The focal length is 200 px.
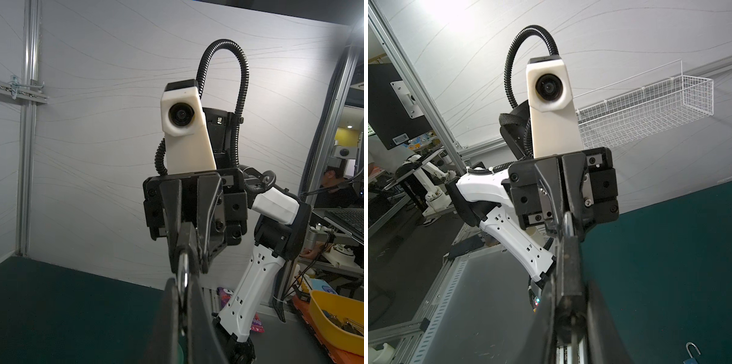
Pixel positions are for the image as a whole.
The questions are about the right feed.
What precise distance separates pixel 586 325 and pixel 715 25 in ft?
2.566

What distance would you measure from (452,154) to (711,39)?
0.868m

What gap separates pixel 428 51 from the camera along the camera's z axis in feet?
1.991

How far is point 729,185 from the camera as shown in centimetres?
68.5

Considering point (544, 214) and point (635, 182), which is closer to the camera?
point (544, 214)

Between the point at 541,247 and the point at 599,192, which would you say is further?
the point at 541,247

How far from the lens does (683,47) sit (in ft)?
1.786

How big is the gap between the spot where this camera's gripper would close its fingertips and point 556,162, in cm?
10.3

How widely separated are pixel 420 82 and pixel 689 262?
915 millimetres

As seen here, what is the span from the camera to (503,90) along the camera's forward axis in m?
0.640

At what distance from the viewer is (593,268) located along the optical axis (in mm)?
639

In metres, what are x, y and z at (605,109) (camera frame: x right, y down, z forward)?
(0.181, -0.217, 0.628)

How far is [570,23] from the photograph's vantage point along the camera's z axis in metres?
0.547

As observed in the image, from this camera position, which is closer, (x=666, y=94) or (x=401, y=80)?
(x=666, y=94)

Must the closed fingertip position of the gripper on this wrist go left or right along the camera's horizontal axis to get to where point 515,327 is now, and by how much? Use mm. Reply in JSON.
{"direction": "left", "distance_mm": 100}

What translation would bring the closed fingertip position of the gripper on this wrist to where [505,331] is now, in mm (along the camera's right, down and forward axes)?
(-128, 335, 495)

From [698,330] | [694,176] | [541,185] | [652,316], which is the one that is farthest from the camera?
[694,176]

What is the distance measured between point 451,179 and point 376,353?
0.618 metres

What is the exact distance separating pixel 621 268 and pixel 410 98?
0.877 metres

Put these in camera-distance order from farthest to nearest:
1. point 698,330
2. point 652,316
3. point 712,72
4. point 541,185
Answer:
point 712,72, point 652,316, point 698,330, point 541,185

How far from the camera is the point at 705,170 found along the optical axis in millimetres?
713

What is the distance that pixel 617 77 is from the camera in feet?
1.957

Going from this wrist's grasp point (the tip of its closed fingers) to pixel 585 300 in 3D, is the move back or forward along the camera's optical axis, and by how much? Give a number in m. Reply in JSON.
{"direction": "back", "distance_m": 0.022}

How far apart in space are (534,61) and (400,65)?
0.641m

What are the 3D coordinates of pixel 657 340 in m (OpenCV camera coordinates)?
(0.235, 0.325, 0.434)

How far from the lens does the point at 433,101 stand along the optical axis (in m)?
0.673

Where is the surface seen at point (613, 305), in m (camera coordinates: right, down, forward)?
(0.168, 0.301, 0.528)
